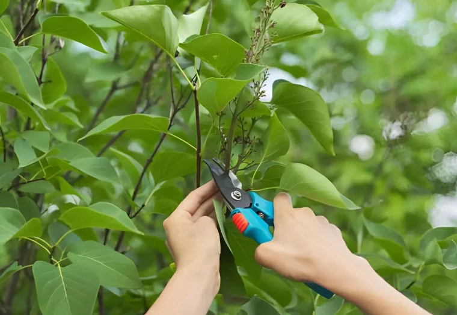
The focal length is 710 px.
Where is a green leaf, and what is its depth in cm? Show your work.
Pixel: (131, 124)
Opposite edges: (78, 140), (168, 121)
Size in pixels = √((168 − 78)² + (140 − 121)²) = 92 px
True size ≈ 10.0 cm
Distance = focal length × true size / size in pixels = 710 × 10.0 / 92 = 77.2 cm
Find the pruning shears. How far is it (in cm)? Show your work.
Pixel: (249, 211)
Opposite edges: (205, 159), (328, 298)
Size in pixels = √((328 − 205)² + (298 − 159)²) = 186 px
True size ≈ 20.0 cm
Distance = focal length × true size / size in pixels = 710 × 20.0 / 186 = 76.3 cm
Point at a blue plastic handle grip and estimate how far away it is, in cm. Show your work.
Pixel: (264, 232)
Opposite edges: (249, 193), (326, 297)
Size in pixels = √((326 − 249)² + (297 − 193)²) = 129 px
True size ≈ 13.7 cm
Distance = focal length × true size / size in pixels = 710 × 13.7 / 129 = 75.4 cm
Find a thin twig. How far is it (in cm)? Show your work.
Pixel: (198, 141)
Opposite edges: (196, 88), (198, 186)
Size in pixels = √((198 − 196)² + (186 − 88)²) = 98 px
True size ≈ 10.7 cm
Distance = focal length × true size / size in pixels = 710 × 10.7 / 98 = 77.5 cm
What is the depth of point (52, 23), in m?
0.790
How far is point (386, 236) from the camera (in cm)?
96.9
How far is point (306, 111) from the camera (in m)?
0.779
